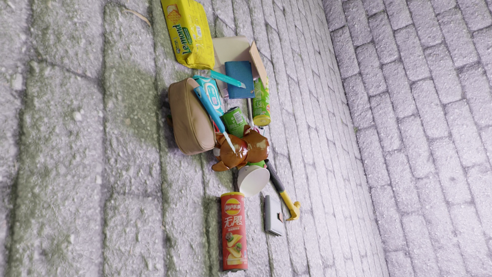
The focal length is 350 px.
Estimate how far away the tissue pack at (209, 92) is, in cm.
109.1
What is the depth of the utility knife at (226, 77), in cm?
117.4
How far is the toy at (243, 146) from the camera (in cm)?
108.4
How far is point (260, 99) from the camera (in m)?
1.384
